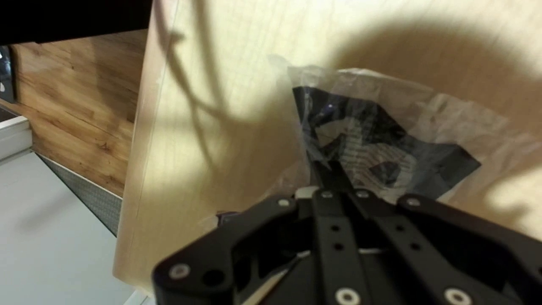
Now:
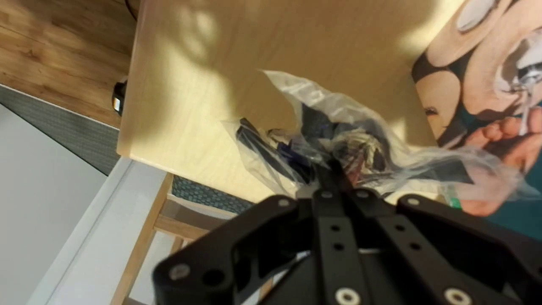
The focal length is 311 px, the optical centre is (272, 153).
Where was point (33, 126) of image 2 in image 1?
[93, 215]
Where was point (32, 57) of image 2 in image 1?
[106, 150]
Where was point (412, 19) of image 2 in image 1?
out of view
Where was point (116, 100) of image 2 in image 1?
hidden
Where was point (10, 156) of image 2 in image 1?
[63, 244]
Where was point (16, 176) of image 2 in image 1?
[62, 266]
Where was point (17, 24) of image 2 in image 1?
[99, 120]
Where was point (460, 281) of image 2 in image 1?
on the gripper
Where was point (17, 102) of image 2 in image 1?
[85, 190]
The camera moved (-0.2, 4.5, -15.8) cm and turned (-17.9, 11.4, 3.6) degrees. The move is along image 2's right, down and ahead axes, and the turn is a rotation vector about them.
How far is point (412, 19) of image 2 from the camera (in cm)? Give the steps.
Match in image 1: out of view, so can't triangulate
Depth by eye: about 32.0 cm
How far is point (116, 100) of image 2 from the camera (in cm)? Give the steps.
Match in image 1: hidden, so can't triangulate
Depth by eye: about 108.7 cm
